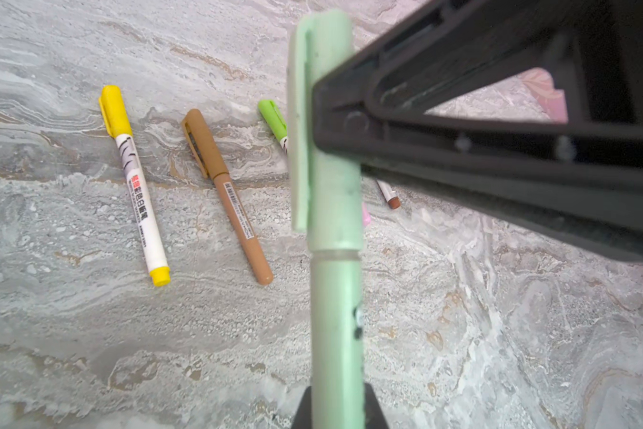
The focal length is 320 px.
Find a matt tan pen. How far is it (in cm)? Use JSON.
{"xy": [206, 153], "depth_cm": 23.4}
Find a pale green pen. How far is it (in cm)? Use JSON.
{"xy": [323, 175], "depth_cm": 7.2}
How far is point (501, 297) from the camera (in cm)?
30.3
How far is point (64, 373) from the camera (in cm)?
15.6
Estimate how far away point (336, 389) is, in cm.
6.4
